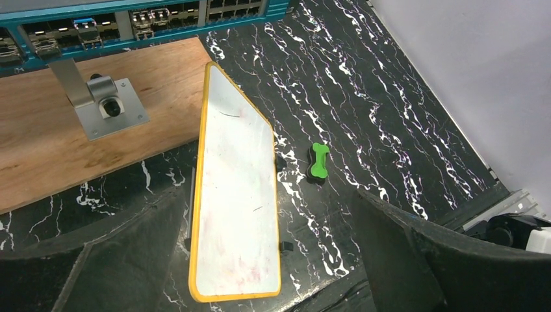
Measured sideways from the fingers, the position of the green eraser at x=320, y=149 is 10.2 centimeters to the right.
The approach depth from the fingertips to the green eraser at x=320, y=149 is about 29.1 centimeters.
